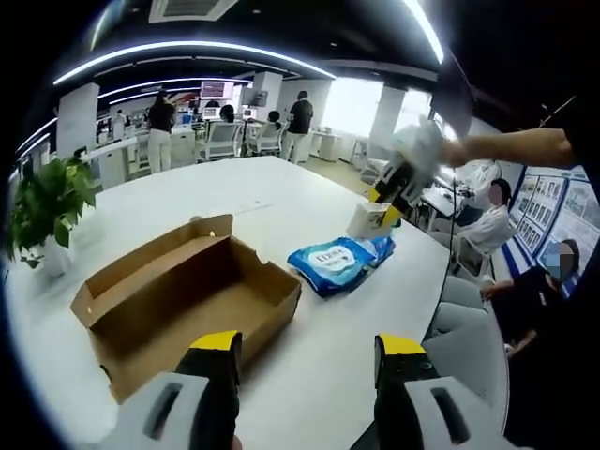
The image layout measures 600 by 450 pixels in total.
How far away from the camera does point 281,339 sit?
0.928 feet

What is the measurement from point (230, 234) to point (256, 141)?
294.5cm

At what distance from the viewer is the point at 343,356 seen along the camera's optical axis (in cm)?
27.6

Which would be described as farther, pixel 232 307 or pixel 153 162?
pixel 153 162

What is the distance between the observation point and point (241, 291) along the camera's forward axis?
1.113 ft

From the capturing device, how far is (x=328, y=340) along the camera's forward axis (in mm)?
296

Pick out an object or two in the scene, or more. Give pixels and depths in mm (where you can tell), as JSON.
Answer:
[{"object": "wipes pack", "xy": [339, 263], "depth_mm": 400}, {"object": "carton", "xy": [369, 218], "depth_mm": 308}, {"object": "shoe box", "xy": [184, 300], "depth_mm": 276}, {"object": "potted plant", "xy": [47, 202]}]

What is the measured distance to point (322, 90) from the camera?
13.495 ft

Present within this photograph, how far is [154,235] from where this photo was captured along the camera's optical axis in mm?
399

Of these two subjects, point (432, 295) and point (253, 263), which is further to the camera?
point (432, 295)

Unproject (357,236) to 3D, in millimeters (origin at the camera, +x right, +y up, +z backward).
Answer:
(82, 12, -325)

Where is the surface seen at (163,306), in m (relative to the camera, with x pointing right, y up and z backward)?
(-0.228, -0.098, -0.237)

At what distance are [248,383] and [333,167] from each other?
4298 millimetres

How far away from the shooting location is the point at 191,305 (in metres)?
0.286

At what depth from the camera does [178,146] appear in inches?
82.50

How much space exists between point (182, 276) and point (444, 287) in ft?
3.500

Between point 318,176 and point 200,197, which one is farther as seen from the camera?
point 318,176

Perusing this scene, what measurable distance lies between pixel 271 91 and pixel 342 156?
2.871m
